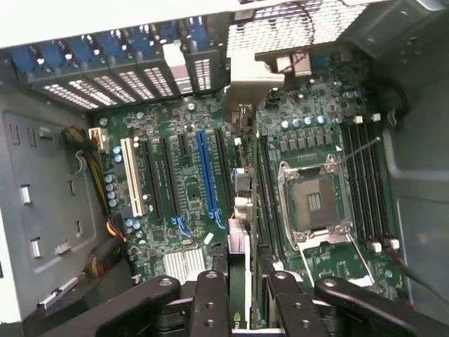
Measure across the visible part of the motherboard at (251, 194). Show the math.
Physical span ≈ 30.9 cm
Edge pixels: (122, 219), (385, 170)
Span in pixels = √((385 - 122)² + (219 - 170)²) = 268 px
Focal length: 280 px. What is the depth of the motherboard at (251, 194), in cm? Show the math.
Distance = focal length · physical span / span in pixels = 280 · 30.9 / 268 = 32.3 cm
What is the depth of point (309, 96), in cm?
31.8
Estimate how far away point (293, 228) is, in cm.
31.7
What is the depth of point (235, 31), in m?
0.224
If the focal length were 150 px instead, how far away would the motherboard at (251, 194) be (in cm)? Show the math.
Distance = focal length · physical span / span in pixels = 150 · 30.9 / 268 = 17.3 cm
